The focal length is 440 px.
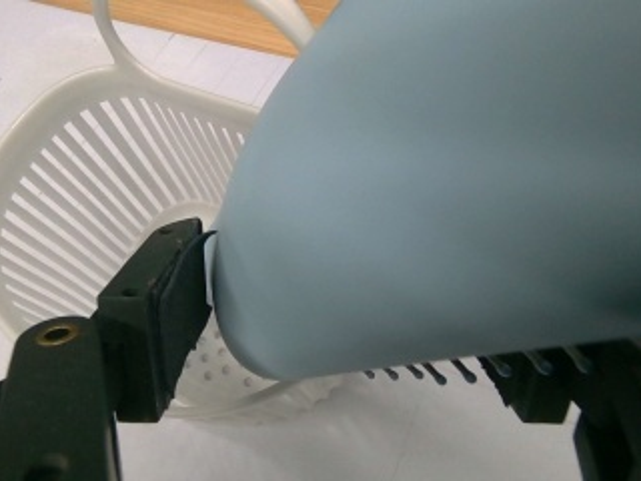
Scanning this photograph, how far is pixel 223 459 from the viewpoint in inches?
6.92

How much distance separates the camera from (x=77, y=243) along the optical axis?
0.18m

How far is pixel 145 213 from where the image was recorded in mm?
211

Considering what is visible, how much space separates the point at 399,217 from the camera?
5.4cm

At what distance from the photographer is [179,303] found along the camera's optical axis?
0.08 metres

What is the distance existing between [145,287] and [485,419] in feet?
0.50

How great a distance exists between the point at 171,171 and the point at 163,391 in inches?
5.71

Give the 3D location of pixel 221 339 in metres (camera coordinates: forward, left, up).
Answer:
(0.196, 0.045, -0.045)

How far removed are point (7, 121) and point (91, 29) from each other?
100 mm

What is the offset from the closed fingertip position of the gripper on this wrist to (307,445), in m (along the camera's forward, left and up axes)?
(0.063, 0.007, -0.077)

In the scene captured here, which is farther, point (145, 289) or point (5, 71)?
point (5, 71)

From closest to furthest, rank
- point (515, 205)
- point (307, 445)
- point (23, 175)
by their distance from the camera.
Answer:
1. point (515, 205)
2. point (23, 175)
3. point (307, 445)

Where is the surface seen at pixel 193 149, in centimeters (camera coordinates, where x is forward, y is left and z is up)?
(18.1, 5.4, 3.9)

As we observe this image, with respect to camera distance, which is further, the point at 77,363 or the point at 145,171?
the point at 145,171

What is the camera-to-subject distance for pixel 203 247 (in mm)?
95

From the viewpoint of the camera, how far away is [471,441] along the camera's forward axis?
0.565 feet

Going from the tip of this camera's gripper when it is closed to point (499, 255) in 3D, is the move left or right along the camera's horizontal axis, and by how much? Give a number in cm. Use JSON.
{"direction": "right", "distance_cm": 1.8}

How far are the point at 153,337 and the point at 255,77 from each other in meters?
0.24

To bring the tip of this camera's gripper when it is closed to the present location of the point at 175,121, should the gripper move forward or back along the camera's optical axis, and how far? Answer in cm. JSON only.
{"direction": "forward", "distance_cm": 5.3}

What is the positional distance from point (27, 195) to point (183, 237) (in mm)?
102

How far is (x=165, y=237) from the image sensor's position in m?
0.09

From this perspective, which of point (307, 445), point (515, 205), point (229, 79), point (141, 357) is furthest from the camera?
point (229, 79)

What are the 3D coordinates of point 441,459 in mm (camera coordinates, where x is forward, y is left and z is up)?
(170, -46, -84)

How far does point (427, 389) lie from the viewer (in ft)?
0.60

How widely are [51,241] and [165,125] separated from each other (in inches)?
2.56

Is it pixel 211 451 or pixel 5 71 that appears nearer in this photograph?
pixel 211 451

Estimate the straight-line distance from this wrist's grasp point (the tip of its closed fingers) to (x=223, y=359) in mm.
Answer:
103
